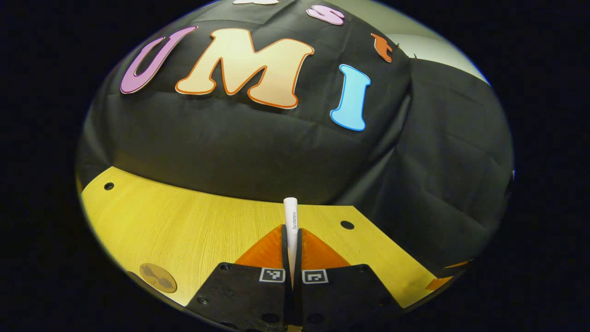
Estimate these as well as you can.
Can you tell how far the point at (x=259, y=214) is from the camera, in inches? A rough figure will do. Somewhere near 16 inches.
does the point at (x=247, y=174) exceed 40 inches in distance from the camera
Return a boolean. false
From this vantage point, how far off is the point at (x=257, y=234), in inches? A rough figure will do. The depth is 12 inches.
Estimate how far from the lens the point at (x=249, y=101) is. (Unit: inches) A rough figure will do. Somewhere near 14 inches.
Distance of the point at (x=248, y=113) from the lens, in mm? I'd estimate 360 millimeters.
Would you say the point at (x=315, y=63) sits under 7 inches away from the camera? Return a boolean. false
